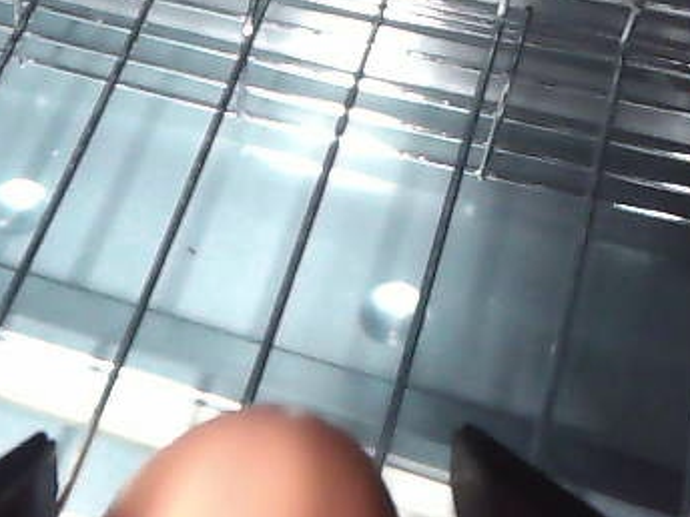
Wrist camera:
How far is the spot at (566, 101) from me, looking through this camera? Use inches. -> Around 9.4 in.
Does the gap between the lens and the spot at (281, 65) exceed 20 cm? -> yes
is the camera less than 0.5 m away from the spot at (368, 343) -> yes
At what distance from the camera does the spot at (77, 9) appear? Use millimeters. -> I'd say 247 mm.
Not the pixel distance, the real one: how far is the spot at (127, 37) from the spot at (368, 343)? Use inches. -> Close to 4.3 in.
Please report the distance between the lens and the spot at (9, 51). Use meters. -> Roughly 0.233 m.
